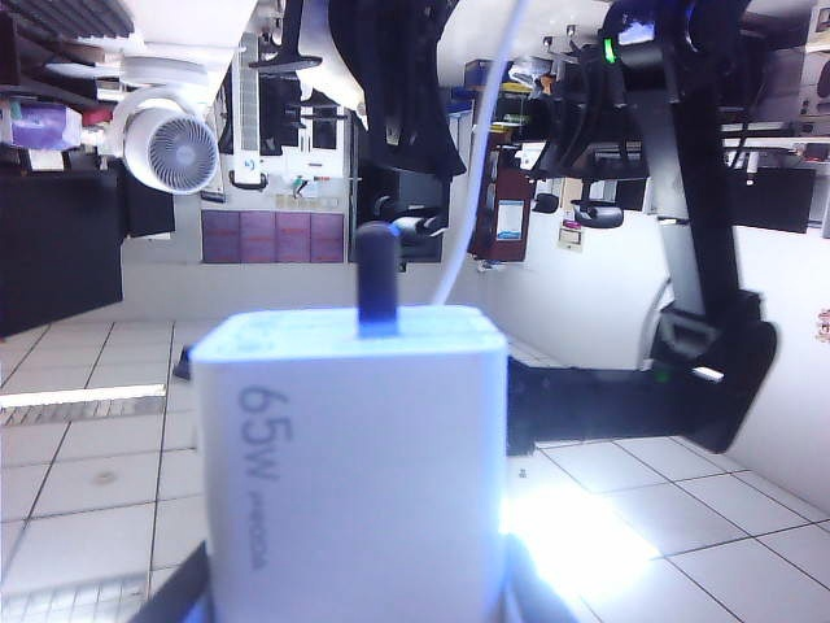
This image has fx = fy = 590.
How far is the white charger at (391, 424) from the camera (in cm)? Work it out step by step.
Physical size ≈ 4.1 cm
Endpoints: (200, 424), (506, 424)
Size in the image = 506 − 200 = 306 px
Distance from the camera = focal length × physical size ÷ size in the image = 590 × 4.1 ÷ 306 = 7.9 cm
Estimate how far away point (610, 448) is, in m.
3.986
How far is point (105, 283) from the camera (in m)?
1.411
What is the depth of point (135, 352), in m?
4.980
